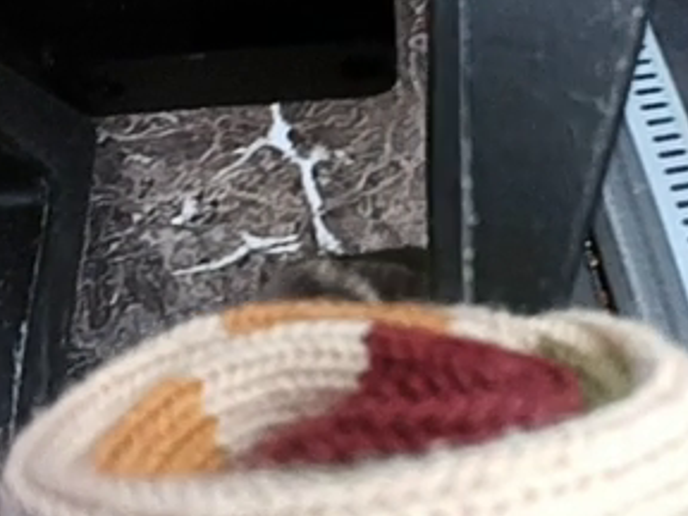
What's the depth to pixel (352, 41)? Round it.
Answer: 11cm
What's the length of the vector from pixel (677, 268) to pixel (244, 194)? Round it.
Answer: 24cm
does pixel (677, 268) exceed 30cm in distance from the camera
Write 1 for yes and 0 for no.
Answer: 1
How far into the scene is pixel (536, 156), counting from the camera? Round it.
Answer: 6cm
